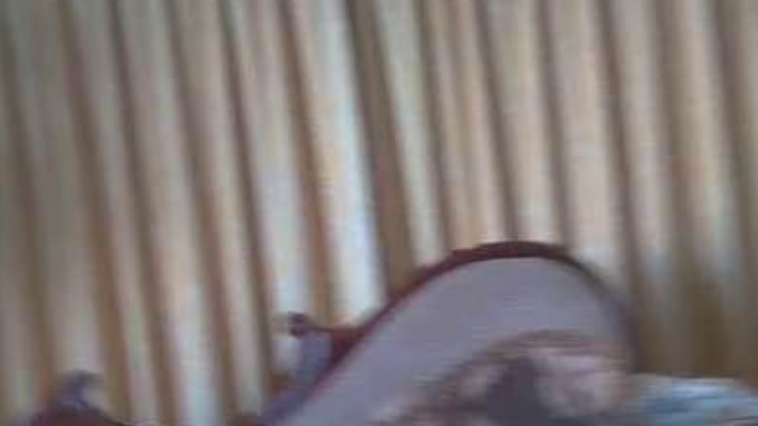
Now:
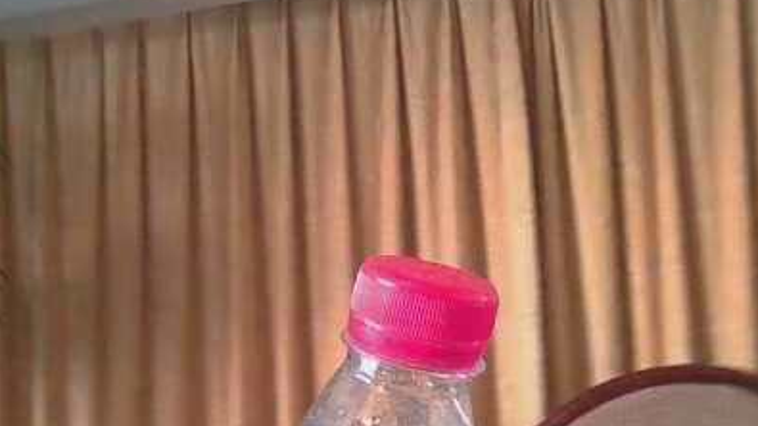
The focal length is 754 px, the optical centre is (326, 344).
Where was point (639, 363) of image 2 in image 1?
[458, 244]
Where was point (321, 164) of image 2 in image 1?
[147, 71]
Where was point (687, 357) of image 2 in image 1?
[499, 236]
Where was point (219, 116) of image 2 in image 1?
[33, 22]
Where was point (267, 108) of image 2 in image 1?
[85, 13]
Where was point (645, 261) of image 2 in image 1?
[460, 155]
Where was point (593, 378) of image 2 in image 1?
[419, 261]
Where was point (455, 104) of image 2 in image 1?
[276, 7]
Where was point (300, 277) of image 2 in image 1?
[137, 188]
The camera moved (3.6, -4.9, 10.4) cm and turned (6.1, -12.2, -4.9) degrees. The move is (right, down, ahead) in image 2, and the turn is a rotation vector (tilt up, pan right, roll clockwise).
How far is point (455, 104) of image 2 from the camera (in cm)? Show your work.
Match in image 1: (276, 7)
Lens distortion: small
Corrected for the turn = (276, 7) rotated by (-6.1, 12.2, 4.9) degrees = (461, 100)
Shift in x = 461 - 455 = 6 px, too small to triangulate
Estimated depth ≈ 229.2 cm
